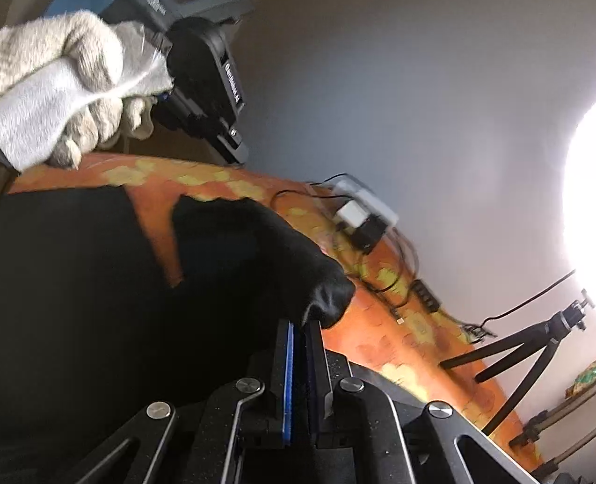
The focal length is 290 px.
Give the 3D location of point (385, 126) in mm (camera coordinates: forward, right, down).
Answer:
(536, 179, -238)

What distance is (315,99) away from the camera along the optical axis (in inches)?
27.39

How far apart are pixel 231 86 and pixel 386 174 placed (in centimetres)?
44.1

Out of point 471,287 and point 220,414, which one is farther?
point 471,287

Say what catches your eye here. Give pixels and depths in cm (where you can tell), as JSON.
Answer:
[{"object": "black tripod", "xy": [521, 357]}, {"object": "pants", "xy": [325, 292], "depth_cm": 13.1}]

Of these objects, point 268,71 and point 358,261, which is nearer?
point 358,261

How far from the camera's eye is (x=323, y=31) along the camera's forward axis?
2.179ft

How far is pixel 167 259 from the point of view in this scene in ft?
0.797

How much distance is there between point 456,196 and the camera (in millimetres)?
428

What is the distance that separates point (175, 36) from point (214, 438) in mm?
174

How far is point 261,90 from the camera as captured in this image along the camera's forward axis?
91.2 cm

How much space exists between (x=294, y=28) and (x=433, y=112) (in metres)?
0.630

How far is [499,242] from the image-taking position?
36.9 cm

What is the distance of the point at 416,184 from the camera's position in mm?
490

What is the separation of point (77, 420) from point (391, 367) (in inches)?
11.34

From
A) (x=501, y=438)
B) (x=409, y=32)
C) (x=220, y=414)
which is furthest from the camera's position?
(x=409, y=32)

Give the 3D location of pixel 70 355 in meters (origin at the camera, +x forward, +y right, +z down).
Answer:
(0.127, -0.142, 0.069)

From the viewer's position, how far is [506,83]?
0.328 metres
